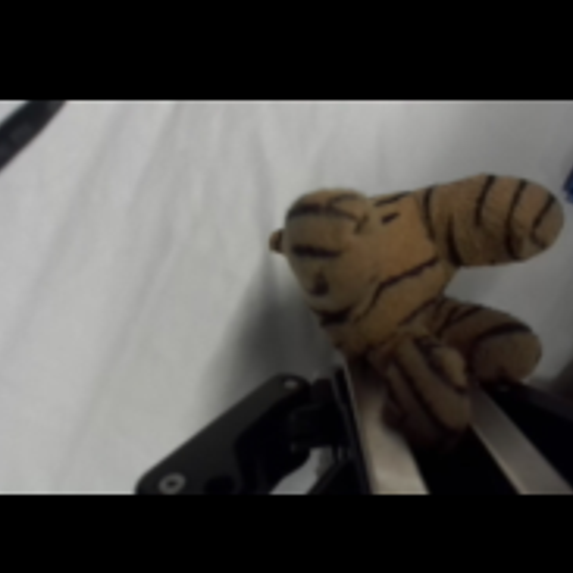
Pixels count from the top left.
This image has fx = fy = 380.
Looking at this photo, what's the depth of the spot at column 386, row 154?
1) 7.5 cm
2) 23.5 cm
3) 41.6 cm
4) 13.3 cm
2
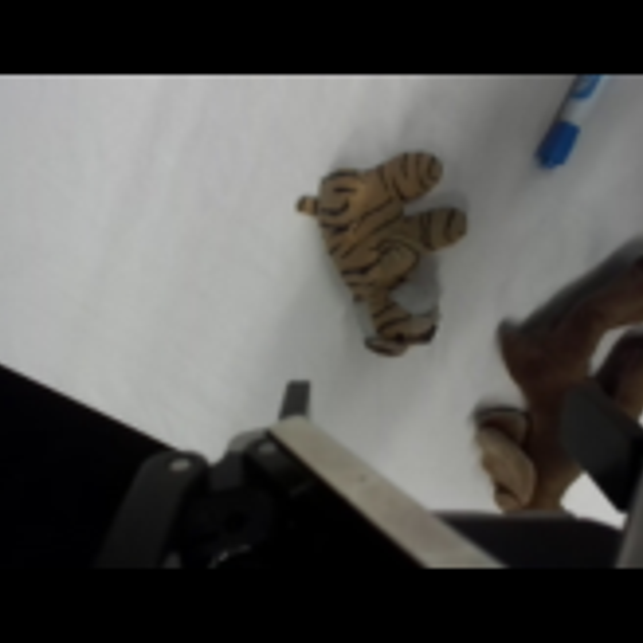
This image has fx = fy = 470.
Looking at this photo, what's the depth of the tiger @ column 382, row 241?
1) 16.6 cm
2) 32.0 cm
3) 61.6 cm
2
